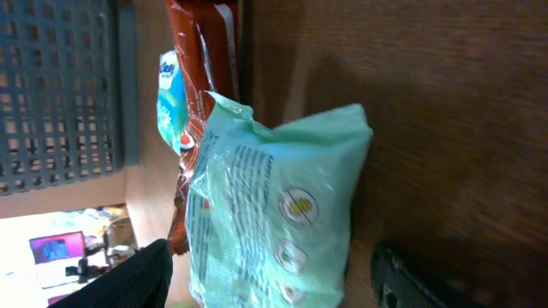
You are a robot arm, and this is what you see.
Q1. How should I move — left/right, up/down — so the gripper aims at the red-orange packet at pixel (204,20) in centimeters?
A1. 3.8 to the left / 7.5 up

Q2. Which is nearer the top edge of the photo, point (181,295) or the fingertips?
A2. the fingertips

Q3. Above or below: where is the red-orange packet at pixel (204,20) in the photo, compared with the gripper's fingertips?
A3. above

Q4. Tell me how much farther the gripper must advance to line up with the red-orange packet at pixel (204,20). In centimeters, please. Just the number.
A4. 9.6

